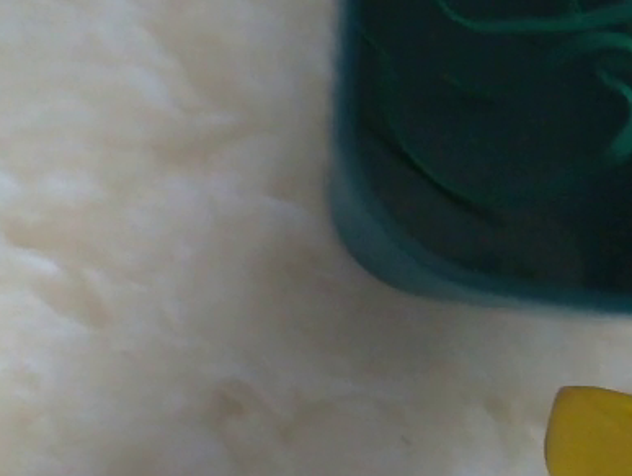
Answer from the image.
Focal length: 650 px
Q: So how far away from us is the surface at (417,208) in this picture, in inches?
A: The depth is 9.9 inches.
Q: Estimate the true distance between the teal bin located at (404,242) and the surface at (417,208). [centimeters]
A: I get 7.6 centimeters.
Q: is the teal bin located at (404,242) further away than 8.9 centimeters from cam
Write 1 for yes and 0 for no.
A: 1
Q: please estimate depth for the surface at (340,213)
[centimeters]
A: Depth: 23.4 centimeters.
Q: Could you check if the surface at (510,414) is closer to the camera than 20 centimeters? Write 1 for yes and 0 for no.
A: 0
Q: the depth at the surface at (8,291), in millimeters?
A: The surface at (8,291) sits about 214 millimeters away.
